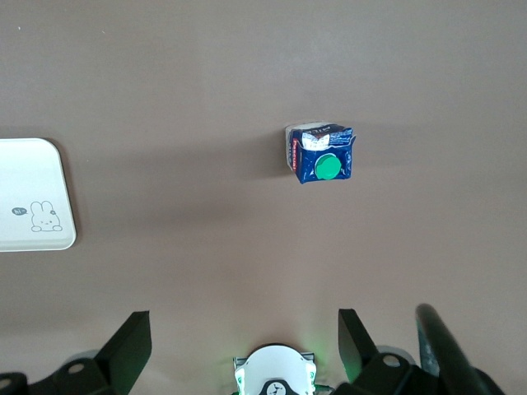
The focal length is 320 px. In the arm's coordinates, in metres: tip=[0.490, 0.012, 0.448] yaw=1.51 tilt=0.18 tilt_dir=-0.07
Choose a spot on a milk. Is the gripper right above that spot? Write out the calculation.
Milk: pixel (323, 155)
Spot straight below the gripper: (257, 159)
Gap right in the picture ≈ 0.085 m
Gap up in the picture ≈ 0.040 m
Picture right, in the arm's axes = (cos(yaw), sin(yaw)) = (cos(1.51), sin(1.51)) = (0.061, 0.998)
Picture up, in the arm's axes = (-sin(yaw), cos(yaw)) = (-0.998, 0.061)
Move = gap right × picture right + gap up × picture up = 0.085 × (0.061, 0.998) + 0.040 × (-0.998, 0.061) = (-0.035, 0.087) m
Target = tip + move = (0.490, 0.012) + (-0.035, 0.087) = (0.455, 0.099) m
Length of the move = √((-0.035)² + 0.087²) = 0.094 m
Lined up (within 0.02 m)? 0.094 ≥ 0.02, so no
